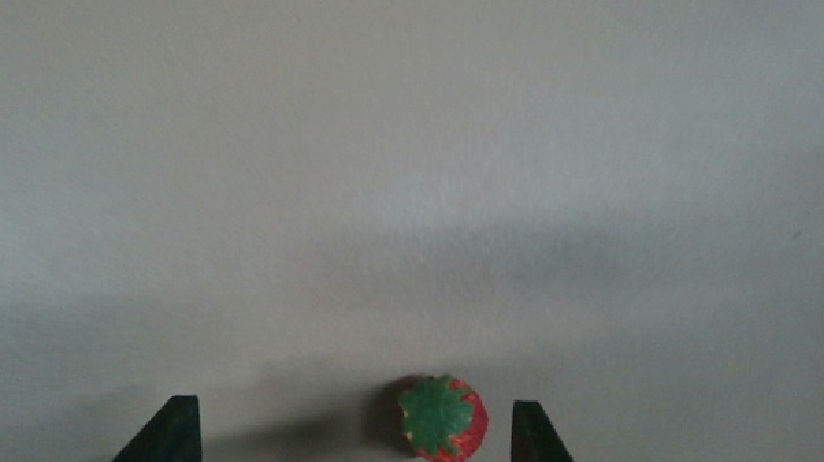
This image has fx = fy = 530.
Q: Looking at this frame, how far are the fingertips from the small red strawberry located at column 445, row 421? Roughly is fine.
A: I estimate 0.03 metres.
